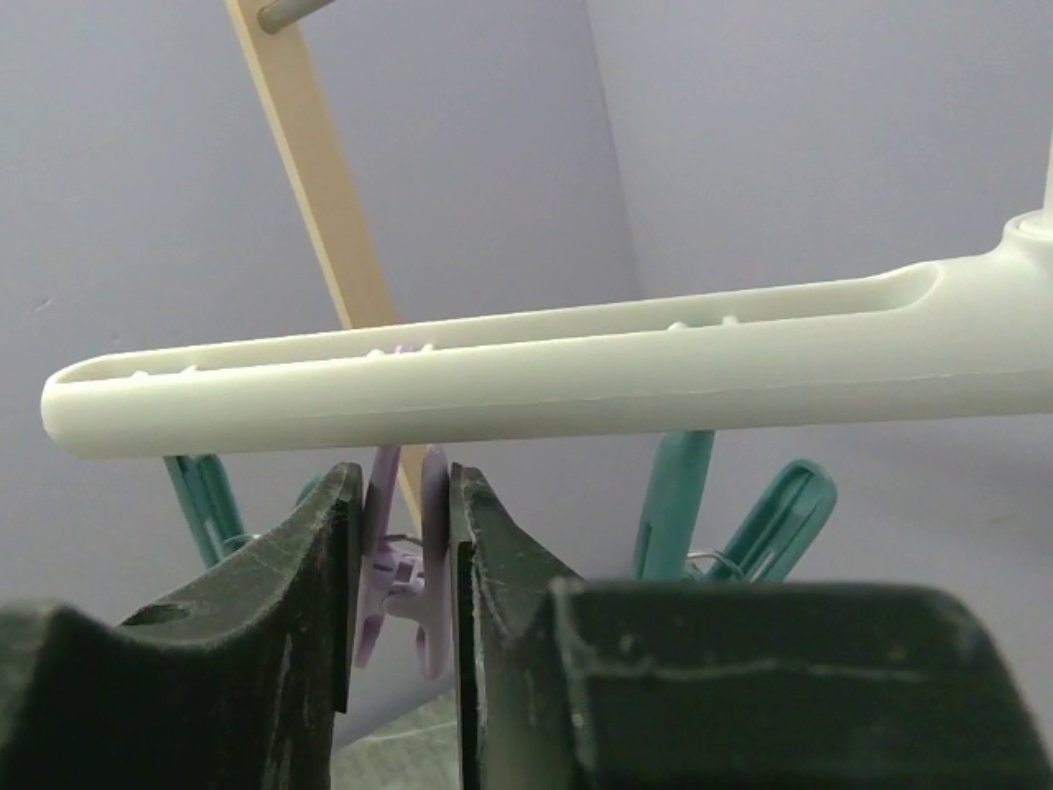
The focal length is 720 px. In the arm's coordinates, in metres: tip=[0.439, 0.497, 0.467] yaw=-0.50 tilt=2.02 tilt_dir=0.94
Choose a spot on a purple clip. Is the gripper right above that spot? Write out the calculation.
Purple clip: pixel (395, 599)
Spot straight below the gripper: (411, 481)
Error right in the picture ≈ -0.008 m
Error up in the picture ≈ -0.014 m
Picture right, in the arm's axes = (cos(yaw), sin(yaw)) = (cos(-0.50), sin(-0.50)) = (0.878, -0.479)
Picture up, in the arm's axes = (-sin(yaw), cos(yaw)) = (0.479, 0.878)
Move = error right · picture right + error up · picture up = -0.008 · (0.878, -0.479) + (-0.014) · (0.479, 0.878) = (-0.014, -0.008) m
New position = tip + move = (0.439, 0.497) + (-0.014, -0.008) = (0.425, 0.489) m
Length of the move = √((-0.014)² + (-0.008)²) = 0.016 m
Lined up (within 0.02 m)? 0.016 < 0.02, so yes
